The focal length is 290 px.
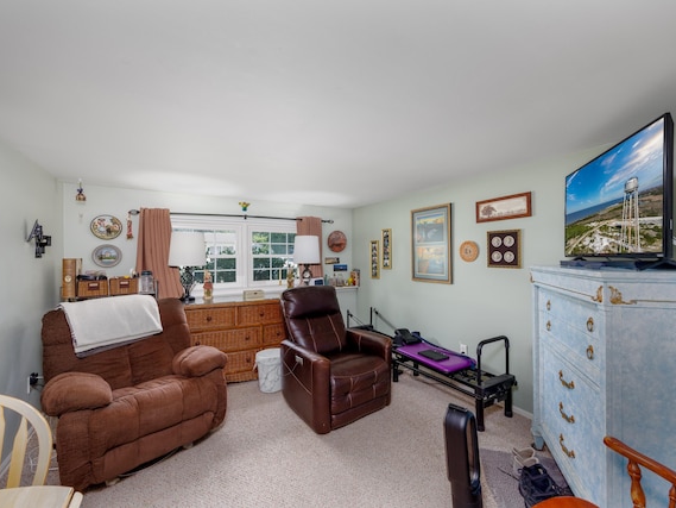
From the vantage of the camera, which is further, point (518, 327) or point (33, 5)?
point (518, 327)

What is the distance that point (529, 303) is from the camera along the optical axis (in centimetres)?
247

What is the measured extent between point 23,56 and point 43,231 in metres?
2.13

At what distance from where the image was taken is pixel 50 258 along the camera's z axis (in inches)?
117

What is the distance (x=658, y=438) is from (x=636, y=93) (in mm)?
1608

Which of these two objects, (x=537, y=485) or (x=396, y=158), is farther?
(x=396, y=158)

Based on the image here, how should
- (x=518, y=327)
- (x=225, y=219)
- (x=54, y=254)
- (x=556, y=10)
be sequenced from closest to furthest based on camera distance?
(x=556, y=10) → (x=518, y=327) → (x=54, y=254) → (x=225, y=219)

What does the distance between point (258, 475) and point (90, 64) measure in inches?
94.5

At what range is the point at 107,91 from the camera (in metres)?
1.47

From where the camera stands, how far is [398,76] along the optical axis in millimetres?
1297

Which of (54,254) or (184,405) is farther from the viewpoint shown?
(54,254)

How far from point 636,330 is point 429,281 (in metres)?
2.34

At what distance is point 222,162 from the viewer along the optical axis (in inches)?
101

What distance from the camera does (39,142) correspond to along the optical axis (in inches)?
85.5

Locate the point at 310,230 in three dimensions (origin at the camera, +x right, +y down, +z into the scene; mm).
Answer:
(-394, -361, 4403)

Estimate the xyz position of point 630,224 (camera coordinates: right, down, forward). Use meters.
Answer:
(1.49, -0.15, 1.39)

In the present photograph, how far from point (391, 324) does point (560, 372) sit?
2.56 metres

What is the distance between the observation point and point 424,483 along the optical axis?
5.85ft

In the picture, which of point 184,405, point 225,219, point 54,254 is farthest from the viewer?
point 225,219

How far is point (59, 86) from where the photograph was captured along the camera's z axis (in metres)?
1.45

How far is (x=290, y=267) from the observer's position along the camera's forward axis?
447 centimetres

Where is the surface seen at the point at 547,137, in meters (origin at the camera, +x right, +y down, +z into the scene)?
(1.45, -0.81, 1.92)

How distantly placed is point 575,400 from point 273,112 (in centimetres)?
227
